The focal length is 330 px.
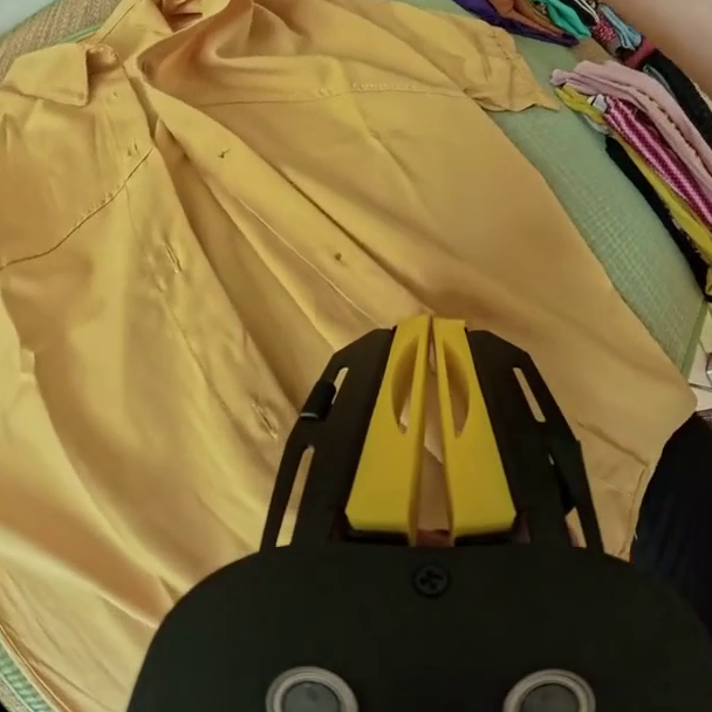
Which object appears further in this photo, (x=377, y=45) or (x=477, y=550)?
(x=377, y=45)

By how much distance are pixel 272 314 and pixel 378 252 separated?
0.086m

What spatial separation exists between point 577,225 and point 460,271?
0.195 m

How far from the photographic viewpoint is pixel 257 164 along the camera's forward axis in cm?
22.2

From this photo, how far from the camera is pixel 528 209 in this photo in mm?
254

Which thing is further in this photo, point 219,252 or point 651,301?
point 651,301

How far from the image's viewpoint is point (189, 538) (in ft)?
0.537

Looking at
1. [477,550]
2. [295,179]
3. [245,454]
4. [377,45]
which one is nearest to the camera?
[477,550]

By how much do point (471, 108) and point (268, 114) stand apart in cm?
20.2

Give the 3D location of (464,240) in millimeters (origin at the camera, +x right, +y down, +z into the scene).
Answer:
(84, -92, 241)

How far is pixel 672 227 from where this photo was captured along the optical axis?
327 millimetres

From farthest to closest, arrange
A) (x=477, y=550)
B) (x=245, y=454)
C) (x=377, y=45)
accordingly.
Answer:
(x=377, y=45) → (x=245, y=454) → (x=477, y=550)

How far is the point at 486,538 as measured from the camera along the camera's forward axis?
0.060 m

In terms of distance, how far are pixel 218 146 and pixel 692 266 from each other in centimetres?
64.9

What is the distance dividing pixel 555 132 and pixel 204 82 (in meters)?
0.439

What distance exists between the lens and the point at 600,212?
0.310 meters

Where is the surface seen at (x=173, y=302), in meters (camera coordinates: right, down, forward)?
(-0.115, -0.030, 0.191)

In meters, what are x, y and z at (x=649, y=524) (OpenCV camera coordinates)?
(0.299, 0.193, 0.232)

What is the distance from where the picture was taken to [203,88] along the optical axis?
0.226 metres

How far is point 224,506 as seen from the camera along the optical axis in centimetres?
17.3

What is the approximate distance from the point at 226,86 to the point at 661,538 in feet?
2.088

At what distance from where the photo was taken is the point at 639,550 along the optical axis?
23.2 centimetres

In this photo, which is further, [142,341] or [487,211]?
[487,211]
